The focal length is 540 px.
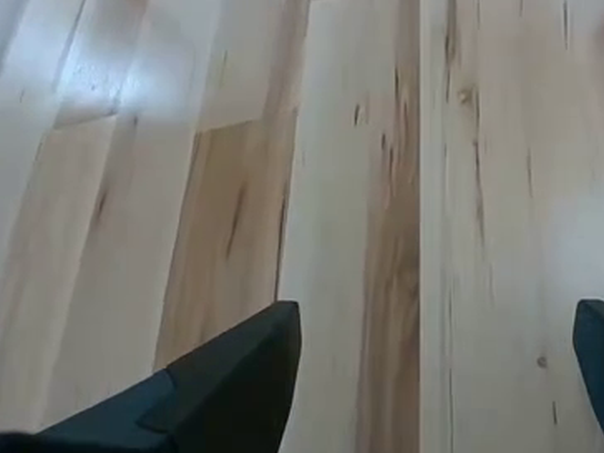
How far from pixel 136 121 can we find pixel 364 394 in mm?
149

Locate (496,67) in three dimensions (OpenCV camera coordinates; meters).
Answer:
(0.058, -0.048, 0.154)

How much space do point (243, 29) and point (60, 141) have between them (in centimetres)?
9.4

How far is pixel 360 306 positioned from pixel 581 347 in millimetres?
63

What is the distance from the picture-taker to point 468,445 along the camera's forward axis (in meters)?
0.12

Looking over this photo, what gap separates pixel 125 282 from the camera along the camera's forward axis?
19.6 centimetres

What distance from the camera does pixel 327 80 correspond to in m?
0.19

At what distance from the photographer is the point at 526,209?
0.13m

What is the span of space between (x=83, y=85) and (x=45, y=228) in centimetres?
6.9

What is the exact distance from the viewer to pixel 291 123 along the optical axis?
0.19 metres

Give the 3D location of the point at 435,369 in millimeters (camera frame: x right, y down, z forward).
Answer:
(33, 36, 130)

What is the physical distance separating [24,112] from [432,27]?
0.648 feet

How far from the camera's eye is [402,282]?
5.64 inches

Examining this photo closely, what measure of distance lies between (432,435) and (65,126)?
0.20 m

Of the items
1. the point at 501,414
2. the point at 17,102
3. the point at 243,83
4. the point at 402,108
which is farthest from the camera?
the point at 17,102

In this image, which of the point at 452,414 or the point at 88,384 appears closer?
the point at 452,414

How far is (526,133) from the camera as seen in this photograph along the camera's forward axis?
14.1 cm

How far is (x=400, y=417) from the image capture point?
0.426ft

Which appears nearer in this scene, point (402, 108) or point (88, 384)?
point (402, 108)

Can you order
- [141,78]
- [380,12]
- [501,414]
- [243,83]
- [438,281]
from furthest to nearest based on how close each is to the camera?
[141,78], [243,83], [380,12], [438,281], [501,414]

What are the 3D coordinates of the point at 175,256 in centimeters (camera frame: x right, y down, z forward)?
(-4.1, 1.0, 18.9)

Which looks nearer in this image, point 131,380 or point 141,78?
point 131,380

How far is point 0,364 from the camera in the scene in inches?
8.32
